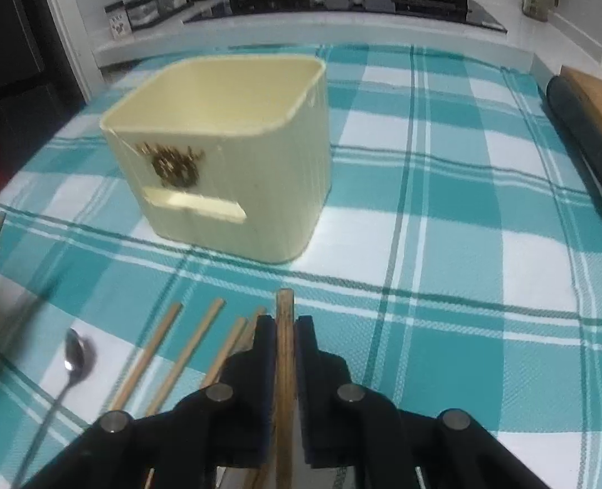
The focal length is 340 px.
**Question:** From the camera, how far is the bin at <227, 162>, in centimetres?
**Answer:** Roughly 20cm.

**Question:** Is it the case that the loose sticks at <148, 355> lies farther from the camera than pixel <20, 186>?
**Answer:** No.

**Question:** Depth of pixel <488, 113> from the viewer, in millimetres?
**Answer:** Roughly 399mm.

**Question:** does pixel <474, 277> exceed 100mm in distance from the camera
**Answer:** Yes.

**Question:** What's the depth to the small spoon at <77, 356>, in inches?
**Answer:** Roughly 8in.

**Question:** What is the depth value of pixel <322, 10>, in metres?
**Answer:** Roughly 0.60m.

